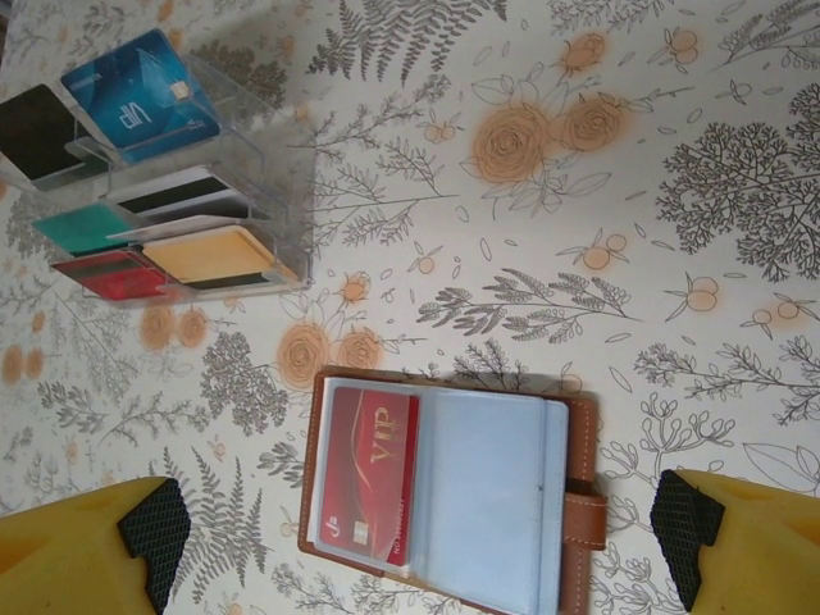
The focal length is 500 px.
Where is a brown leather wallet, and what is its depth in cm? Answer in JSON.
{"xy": [584, 509], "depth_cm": 21.0}
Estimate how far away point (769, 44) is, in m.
0.212
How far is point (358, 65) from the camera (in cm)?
32.0
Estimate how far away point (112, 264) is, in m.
0.336
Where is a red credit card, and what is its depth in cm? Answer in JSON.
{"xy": [374, 423], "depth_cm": 26.8}
